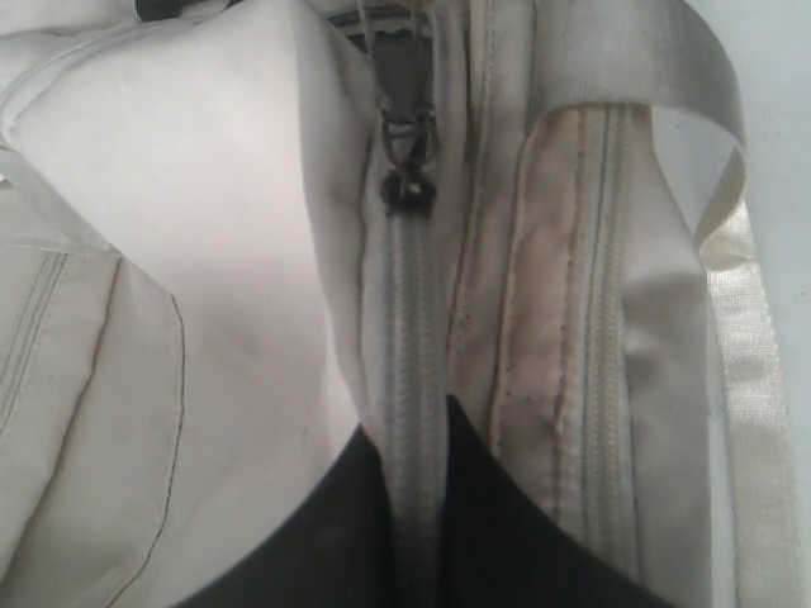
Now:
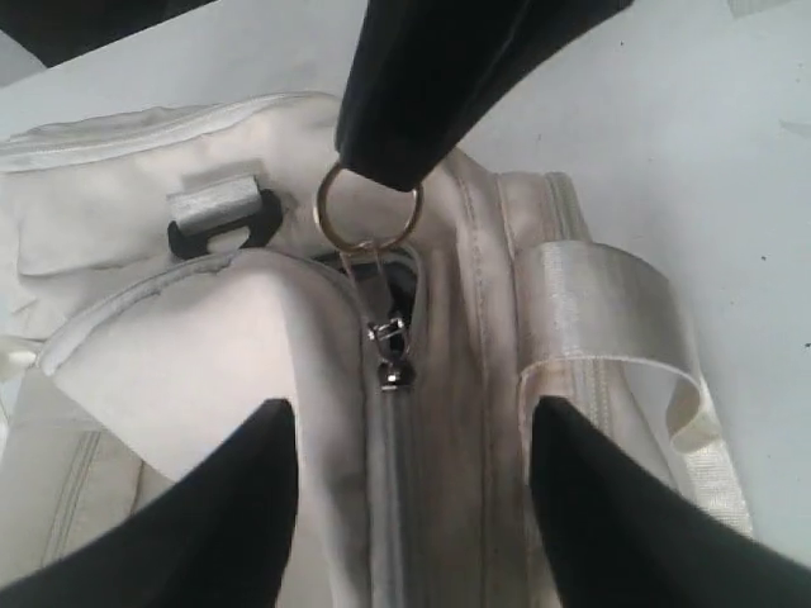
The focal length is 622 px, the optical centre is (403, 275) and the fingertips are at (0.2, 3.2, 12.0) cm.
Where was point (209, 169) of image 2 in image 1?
out of view
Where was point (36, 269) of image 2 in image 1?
out of view
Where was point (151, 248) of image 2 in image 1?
[112, 16]
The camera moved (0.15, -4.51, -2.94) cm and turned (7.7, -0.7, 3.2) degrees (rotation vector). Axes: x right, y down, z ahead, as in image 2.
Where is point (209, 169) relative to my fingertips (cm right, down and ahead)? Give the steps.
In image 1: out of view, so can't triangulate
Estimated depth ≈ 25.6 cm
Right of the camera = (x - centre x) * depth / focal length = (209 - 403) * 25.6 / 622 = -8.0 cm
Down from the camera = (y - centre y) * depth / focal length = (169 - 275) * 25.6 / 622 = -4.4 cm
Offset = (right, down, depth) - fingertips = (-8.0, -4.4, 25.6) - (0.2, 3.2, 12.0) = (-8.2, -7.6, 13.6) cm
If I closed now, would that point be between the fingertips? no
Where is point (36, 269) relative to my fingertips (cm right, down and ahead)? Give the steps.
In image 1: out of view, so can't triangulate
Estimated depth ≈ 27.2 cm
Right of the camera ≈ -15.9 cm
Down from the camera ≈ -0.3 cm
Offset = (right, down, depth) - fingertips = (-15.9, -0.3, 27.2) - (0.2, 3.2, 12.0) = (-16.1, -3.5, 15.2) cm
If I closed now, would that point be between the fingertips? no
